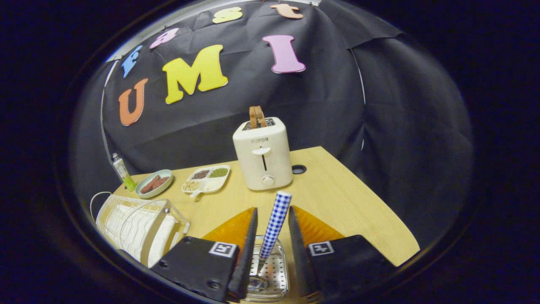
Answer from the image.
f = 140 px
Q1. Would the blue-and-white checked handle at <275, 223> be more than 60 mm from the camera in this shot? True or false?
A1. true

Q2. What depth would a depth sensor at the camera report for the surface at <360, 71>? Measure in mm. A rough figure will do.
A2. about 487 mm

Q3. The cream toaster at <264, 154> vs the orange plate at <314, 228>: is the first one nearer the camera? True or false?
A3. false

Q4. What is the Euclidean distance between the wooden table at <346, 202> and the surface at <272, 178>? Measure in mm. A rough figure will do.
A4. about 175 mm

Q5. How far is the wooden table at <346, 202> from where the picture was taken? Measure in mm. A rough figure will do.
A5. about 240 mm

